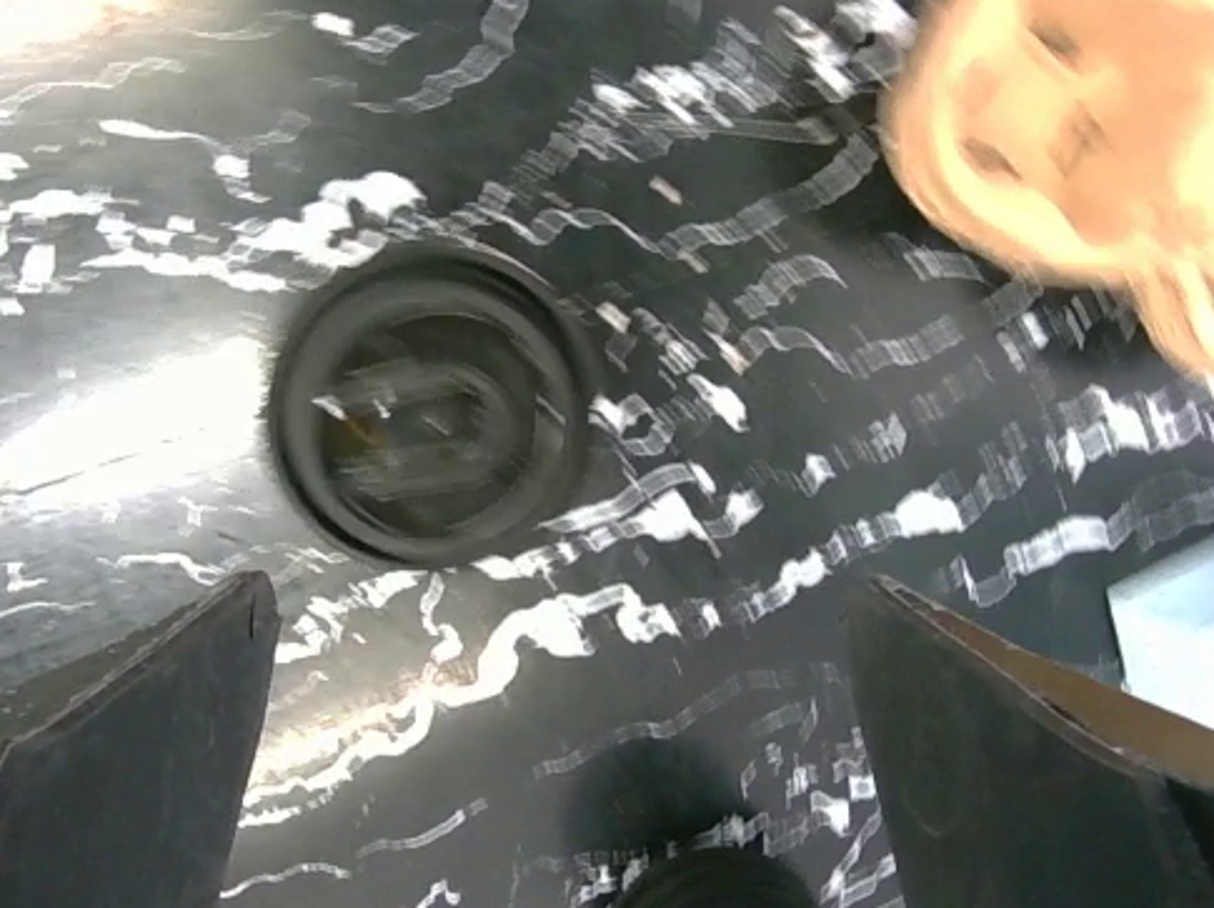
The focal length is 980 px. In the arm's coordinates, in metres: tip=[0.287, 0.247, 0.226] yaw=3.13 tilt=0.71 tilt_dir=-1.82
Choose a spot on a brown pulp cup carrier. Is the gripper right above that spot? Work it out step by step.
Brown pulp cup carrier: pixel (1095, 121)
Where the gripper would land: (479, 467)
Offset right in the image ≈ 0.230 m
Offset up in the image ≈ 0.103 m
Image right, in the arm's axes = (cos(yaw), sin(yaw)) = (cos(3.13), sin(3.13)) = (-1.000, 0.012)
Image up, in the arm's axes = (-sin(yaw), cos(yaw)) = (-0.012, -1.000)
Move = offset right * image right + offset up * image up = 0.230 * (-1.000, 0.012) + 0.103 * (-0.012, -1.000) = (-0.231, -0.100) m
Target = tip + move = (0.287, 0.247) + (-0.231, -0.100) = (0.056, 0.147) m
Distance to move = sqrt((-0.231)^2 + (-0.100)^2) = 0.252 m
Lined up (within 0.02 m)? 0.252 >= 0.02, so no
